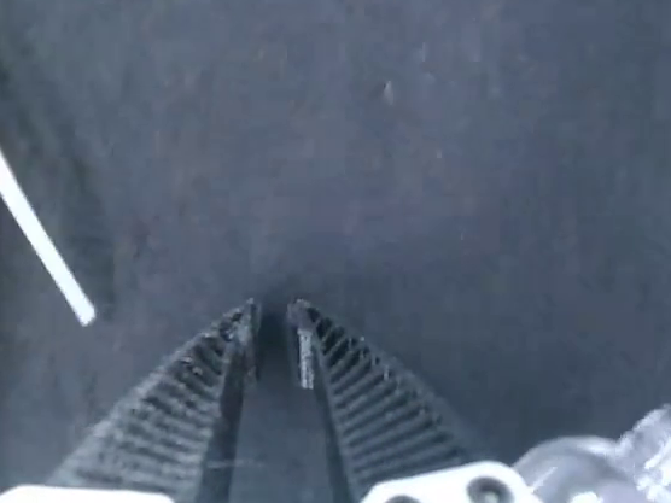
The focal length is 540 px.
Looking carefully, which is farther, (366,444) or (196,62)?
(196,62)

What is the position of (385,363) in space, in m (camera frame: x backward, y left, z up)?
(-0.104, -0.010, -0.021)

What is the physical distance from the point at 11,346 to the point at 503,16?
14.8cm

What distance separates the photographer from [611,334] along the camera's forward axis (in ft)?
0.480

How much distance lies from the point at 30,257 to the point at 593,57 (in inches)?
5.88

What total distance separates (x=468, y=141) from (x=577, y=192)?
3.1 cm

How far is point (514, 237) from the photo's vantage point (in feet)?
0.467

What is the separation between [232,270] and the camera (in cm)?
14.0

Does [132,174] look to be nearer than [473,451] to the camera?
No

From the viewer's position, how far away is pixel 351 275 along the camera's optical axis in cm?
14.2

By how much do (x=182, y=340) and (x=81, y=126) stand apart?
0.059m

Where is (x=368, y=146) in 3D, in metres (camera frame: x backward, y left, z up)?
(-0.139, -0.008, 0.027)

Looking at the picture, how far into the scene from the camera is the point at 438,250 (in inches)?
5.59

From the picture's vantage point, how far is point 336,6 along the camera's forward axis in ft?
0.446

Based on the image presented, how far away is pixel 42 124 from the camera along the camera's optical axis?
13.3 centimetres

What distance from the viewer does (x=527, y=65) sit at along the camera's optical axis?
13.8 cm
